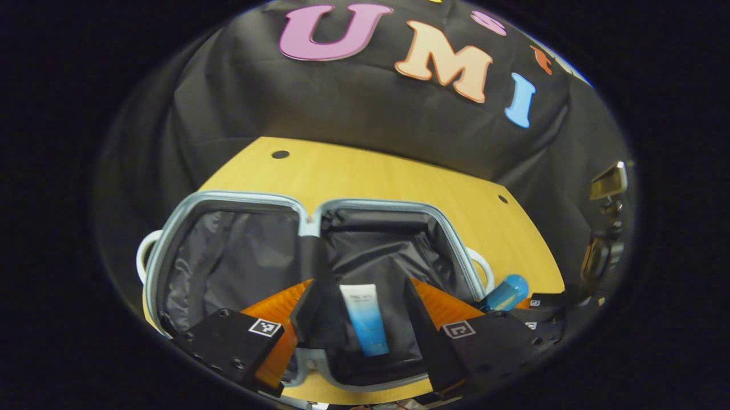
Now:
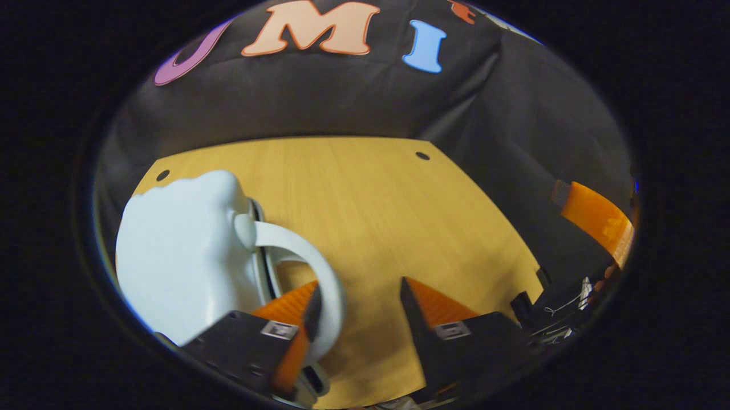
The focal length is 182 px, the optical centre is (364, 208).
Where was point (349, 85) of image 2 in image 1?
[466, 128]
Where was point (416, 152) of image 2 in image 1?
[498, 195]
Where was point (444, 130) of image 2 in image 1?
[517, 178]
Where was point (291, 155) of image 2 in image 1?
[415, 176]
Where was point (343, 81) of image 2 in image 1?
[463, 123]
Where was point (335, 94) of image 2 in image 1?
[454, 132]
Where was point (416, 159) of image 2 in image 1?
[498, 201]
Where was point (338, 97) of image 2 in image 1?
[456, 135]
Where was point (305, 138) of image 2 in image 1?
[420, 163]
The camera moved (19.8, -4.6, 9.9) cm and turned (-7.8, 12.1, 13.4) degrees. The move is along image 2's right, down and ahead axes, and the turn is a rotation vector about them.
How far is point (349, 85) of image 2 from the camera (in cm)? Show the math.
Same point in image 1: (466, 128)
Lens distortion: too large to triangulate
Depth ~ 41.1 cm
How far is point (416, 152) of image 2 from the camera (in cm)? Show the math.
Same point in image 1: (498, 195)
Lens distortion: too large to triangulate
Depth ~ 58.6 cm
